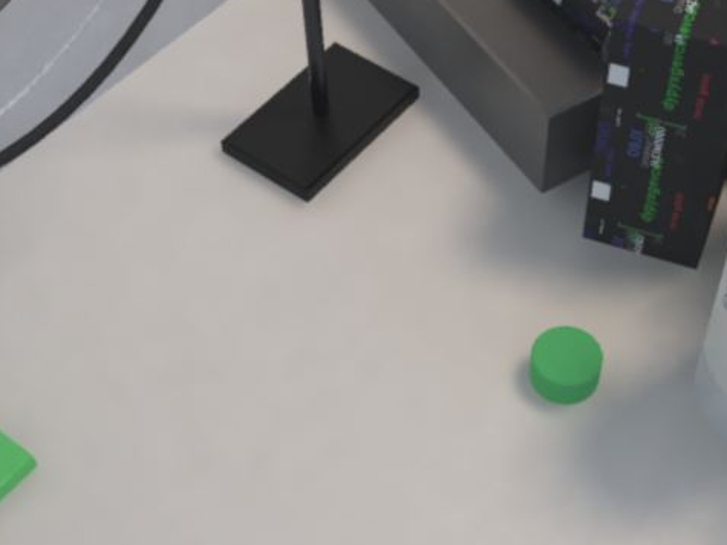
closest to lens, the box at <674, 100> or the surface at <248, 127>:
the box at <674, 100>
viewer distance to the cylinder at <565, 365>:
816 millimetres
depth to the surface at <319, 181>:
928 millimetres
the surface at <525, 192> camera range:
932 millimetres
